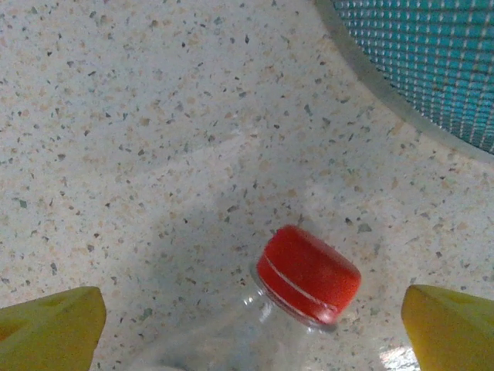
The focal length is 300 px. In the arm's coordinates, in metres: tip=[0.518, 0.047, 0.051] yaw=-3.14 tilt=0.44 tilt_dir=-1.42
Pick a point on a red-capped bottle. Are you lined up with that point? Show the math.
Red-capped bottle: pixel (304, 282)
Going straight down, the gripper lands at: (257, 268)
Gap right in the picture ≈ 0.017 m
Gap up in the picture ≈ 0.003 m
Picture right, in the arm's axes = (cos(yaw), sin(yaw)) = (cos(-3.14), sin(-3.14)) = (-1.000, -0.002)
Picture up, in the arm's axes = (-sin(yaw), cos(yaw)) = (0.002, -1.000)
Move = gap right × picture right + gap up × picture up = 0.017 × (-1.000, -0.002) + 0.003 × (0.002, -1.000) = (-0.017, -0.003) m
New position = tip + move = (0.518, 0.047) + (-0.017, -0.003) = (0.501, 0.044) m
Distance to move = √((-0.017)² + (-0.003)²) = 0.017 m
Lined up (within 0.02 m)? 0.017 < 0.02, so yes
